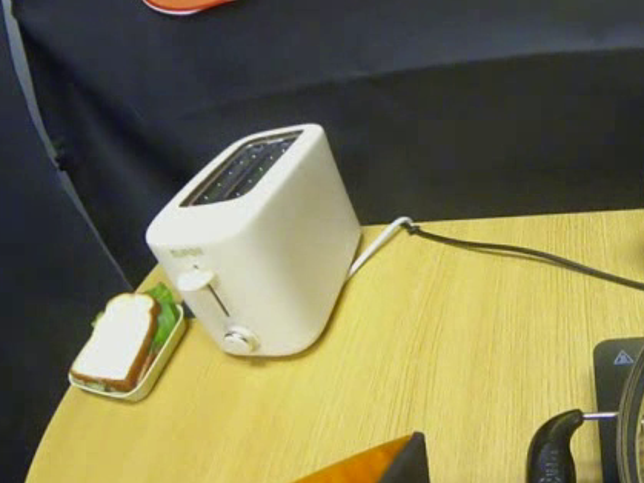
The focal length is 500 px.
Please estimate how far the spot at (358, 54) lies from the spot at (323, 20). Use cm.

about 6.7 cm

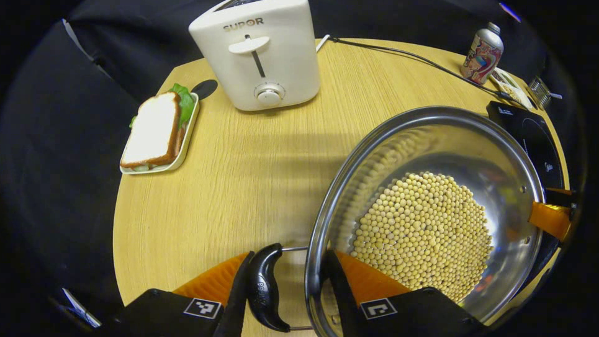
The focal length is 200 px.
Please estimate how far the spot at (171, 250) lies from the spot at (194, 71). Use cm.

about 36.9 cm

